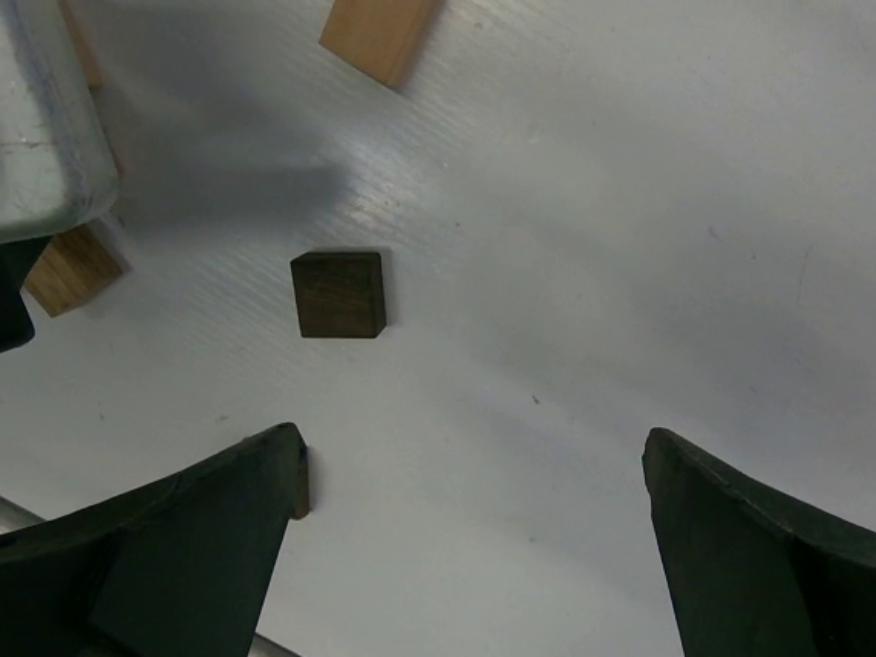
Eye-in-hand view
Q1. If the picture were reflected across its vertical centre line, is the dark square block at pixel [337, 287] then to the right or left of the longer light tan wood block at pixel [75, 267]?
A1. left

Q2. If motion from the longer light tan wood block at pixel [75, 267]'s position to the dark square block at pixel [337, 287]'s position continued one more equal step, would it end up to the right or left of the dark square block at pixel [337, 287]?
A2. right

